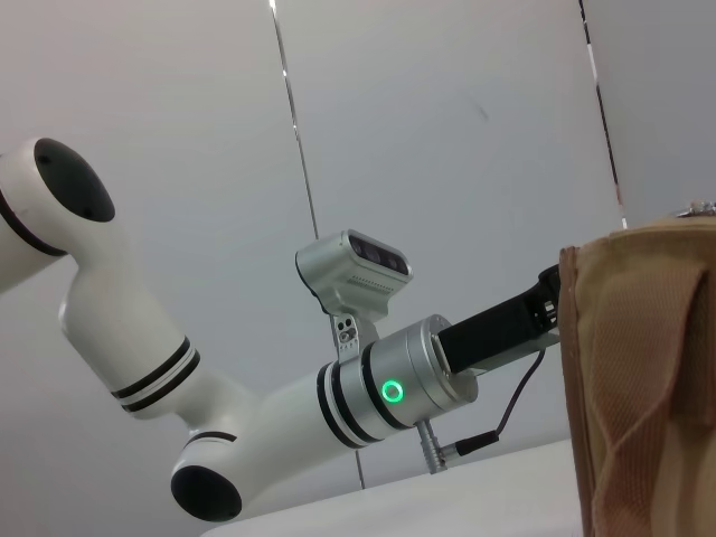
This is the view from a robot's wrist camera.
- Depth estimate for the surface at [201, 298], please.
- Approximately 0.783m.
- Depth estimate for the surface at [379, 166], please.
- Approximately 0.830m.
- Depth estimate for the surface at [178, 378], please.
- Approximately 0.466m.
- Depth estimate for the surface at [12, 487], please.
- Approximately 0.727m.
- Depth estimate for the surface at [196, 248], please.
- Approximately 0.785m.
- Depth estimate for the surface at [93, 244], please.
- Approximately 0.445m.
